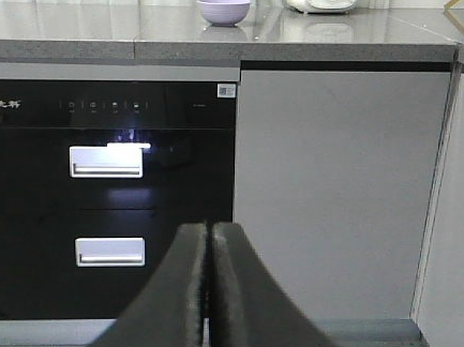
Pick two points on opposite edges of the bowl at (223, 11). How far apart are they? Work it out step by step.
Actual size ≈ 11.4 cm
Edges: (200, 11), (247, 11)
Size in pixels = 247 − 200 = 47 px
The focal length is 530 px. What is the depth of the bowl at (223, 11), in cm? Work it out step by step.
Depth = focal length × actual size / size in pixels = 530 × 11.4 / 47 = 128.6 cm
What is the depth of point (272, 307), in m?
0.06
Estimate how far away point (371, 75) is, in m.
1.13
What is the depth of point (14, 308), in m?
1.35
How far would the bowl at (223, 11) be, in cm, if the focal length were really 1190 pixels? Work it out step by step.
Depth = focal length × actual size / size in pixels = 1190 × 11.4 / 47 = 288.6 cm
